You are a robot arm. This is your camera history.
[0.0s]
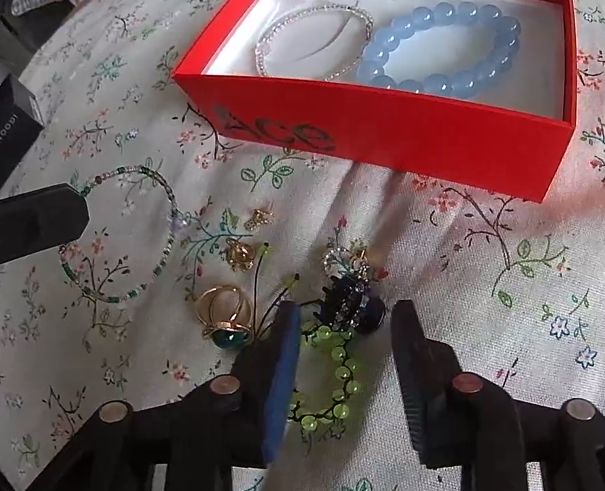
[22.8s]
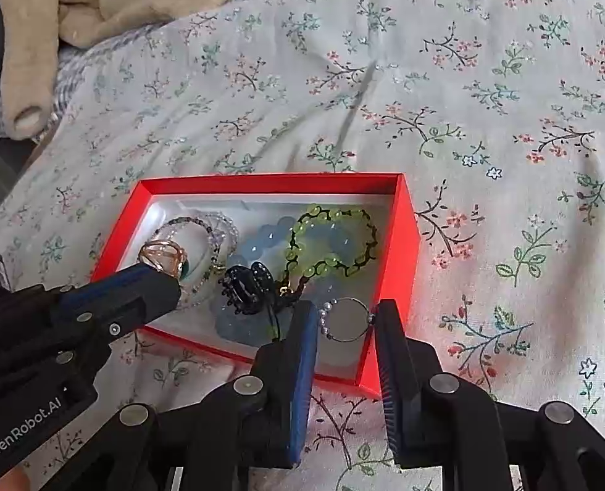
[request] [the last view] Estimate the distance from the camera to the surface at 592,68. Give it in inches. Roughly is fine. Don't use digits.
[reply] Nine inches.
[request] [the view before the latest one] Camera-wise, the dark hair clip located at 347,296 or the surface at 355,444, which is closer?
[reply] The surface at 355,444.
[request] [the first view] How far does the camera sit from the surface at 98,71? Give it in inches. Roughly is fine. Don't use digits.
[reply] Eleven inches.
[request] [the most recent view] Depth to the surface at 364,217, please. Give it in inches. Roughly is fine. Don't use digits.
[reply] Seven inches.
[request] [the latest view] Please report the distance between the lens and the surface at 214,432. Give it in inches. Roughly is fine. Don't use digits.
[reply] Three inches.
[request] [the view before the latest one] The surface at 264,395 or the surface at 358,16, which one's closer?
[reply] The surface at 264,395.
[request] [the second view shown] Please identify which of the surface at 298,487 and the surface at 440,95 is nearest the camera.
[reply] The surface at 298,487.
